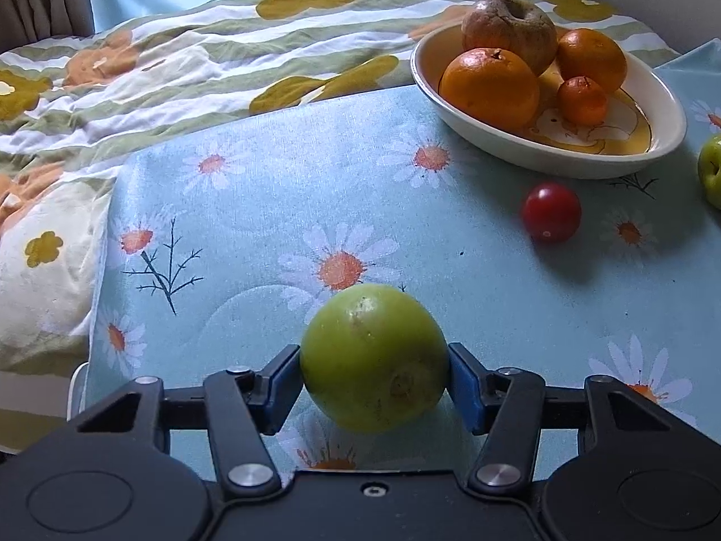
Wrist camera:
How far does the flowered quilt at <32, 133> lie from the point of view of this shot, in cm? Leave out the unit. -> 67.0
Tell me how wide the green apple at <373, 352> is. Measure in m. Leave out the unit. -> 0.046
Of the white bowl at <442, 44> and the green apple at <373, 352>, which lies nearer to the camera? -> green apple
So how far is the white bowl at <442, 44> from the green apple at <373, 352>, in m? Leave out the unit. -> 0.263
